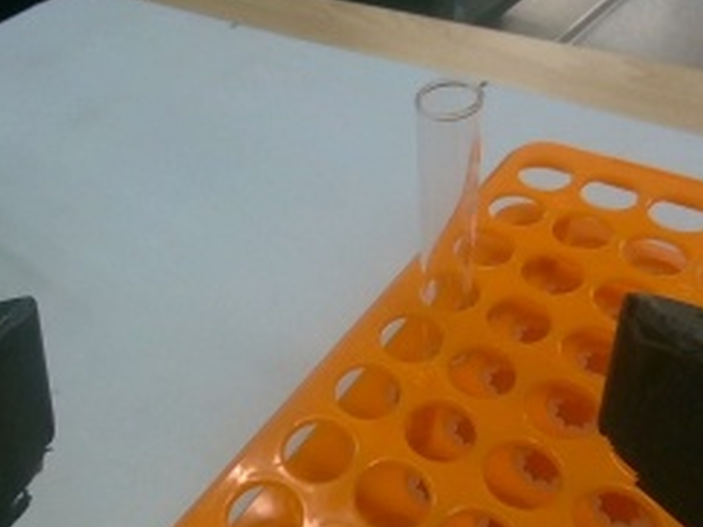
**Question:** What's the depth of the test tube at (x=449, y=97) in this frame?
**Answer:** 14.4 centimeters

**Question:** To grasp the test tube at (x=449, y=97), what opening width is needed?
**Answer:** 1.4 centimeters

